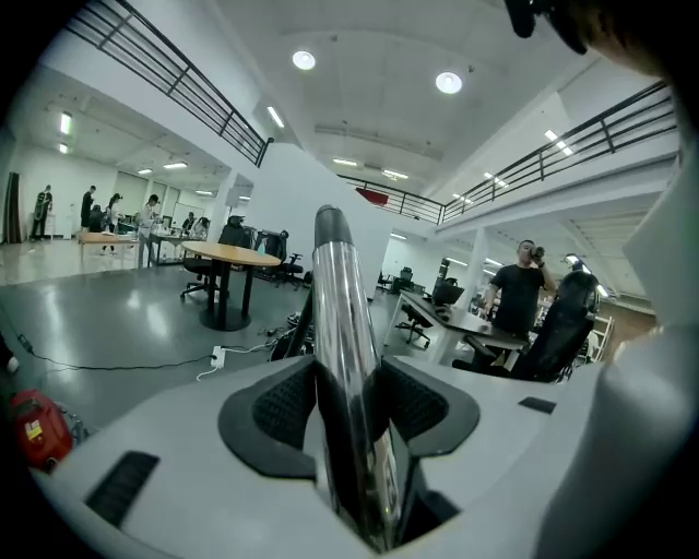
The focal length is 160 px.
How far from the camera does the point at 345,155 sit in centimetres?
697.5

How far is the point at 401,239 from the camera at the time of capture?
6.43m

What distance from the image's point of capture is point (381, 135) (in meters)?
5.17

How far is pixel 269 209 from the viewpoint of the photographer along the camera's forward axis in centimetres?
388.4

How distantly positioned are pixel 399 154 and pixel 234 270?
24.312ft

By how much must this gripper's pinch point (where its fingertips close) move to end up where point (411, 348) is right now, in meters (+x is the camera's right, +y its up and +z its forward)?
(0.860, -0.969, 2.014)

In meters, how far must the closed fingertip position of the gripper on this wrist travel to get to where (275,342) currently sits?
1.64

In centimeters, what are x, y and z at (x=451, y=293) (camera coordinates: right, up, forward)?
(106.8, -17.9, 155.9)

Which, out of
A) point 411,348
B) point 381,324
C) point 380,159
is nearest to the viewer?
point 411,348

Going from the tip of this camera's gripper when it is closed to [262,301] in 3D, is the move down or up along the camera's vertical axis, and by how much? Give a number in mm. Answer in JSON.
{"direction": "down", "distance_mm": 340}

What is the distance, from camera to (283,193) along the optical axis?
385.9cm

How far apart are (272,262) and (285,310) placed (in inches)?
40.53

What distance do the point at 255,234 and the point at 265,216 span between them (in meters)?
0.61

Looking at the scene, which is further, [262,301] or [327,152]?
[327,152]

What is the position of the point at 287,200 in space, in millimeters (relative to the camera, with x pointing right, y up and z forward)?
(-1566, 1940, 3871)

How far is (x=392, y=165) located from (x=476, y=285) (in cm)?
671.2

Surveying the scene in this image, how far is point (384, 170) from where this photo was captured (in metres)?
7.13

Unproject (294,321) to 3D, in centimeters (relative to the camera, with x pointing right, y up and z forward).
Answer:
(-63.3, -52.8, 182.3)

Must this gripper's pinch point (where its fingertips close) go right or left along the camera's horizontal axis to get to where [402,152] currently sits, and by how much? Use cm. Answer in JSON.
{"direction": "right", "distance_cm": 219.6}

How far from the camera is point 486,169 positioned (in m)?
3.73

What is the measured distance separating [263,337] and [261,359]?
0.34 meters

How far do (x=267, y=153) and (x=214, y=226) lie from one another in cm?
254.1

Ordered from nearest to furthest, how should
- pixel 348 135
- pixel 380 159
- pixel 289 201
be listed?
pixel 289 201
pixel 348 135
pixel 380 159

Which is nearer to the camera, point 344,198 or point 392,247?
point 344,198

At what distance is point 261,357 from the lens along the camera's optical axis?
47.49 inches

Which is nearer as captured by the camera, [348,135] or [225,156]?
[225,156]

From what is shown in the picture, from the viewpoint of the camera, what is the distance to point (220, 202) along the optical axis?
3.15 metres
